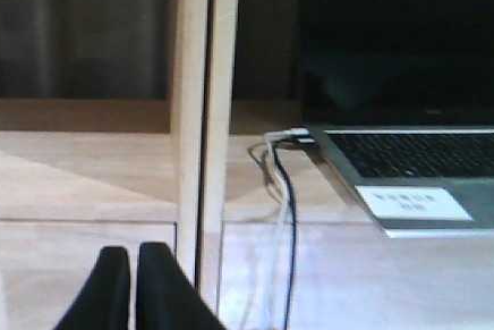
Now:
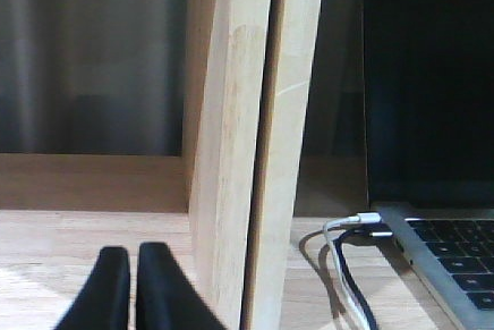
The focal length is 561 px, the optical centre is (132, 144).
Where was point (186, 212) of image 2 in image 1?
[168, 132]
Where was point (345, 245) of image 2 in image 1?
[280, 150]
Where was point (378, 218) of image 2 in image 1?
[306, 131]
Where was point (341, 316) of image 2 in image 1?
[270, 184]
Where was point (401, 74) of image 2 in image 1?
[326, 29]
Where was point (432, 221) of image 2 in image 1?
[343, 133]
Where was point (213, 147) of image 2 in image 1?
[180, 61]
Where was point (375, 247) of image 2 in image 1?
[302, 150]
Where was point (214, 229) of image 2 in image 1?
[180, 111]
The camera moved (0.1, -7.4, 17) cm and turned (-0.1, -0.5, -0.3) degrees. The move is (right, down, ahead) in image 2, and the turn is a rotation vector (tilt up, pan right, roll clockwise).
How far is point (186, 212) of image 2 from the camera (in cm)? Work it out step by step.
Same point in image 1: (168, 132)
Lens distortion: small
Corrected for the turn = (168, 132) rotated by (0.1, 0.5, 0.3) degrees = (173, 131)
Shift in y = 131 − 212 = -81 px
Pixels from centre = 131 − 144 = -13 px
Depth = (focal length × move down − pixels from centre × move ahead) ÷ shift = (561 × (-7.4) − (-13) × 17) ÷ (-81) = (-4151.4 − (-221)) ÷ (-81) = -3930.4 ÷ (-81) = 48.5 cm
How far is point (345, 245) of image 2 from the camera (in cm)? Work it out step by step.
Same point in image 1: (280, 150)
Lens distortion: small
Corrected for the turn = (280, 150) rotated by (0.1, 0.5, 0.3) degrees = (285, 150)
Shift in y = 150 − 245 = -95 px
Pixels from centre = 150 − 144 = 6 px
Depth = (focal length × move down − pixels from centre × move ahead) ÷ shift = (561 × (-7.4) − 6 × 17) ÷ (-95) = (-4151.4 − 102) ÷ (-95) = -4253.4 ÷ (-95) = 44.8 cm
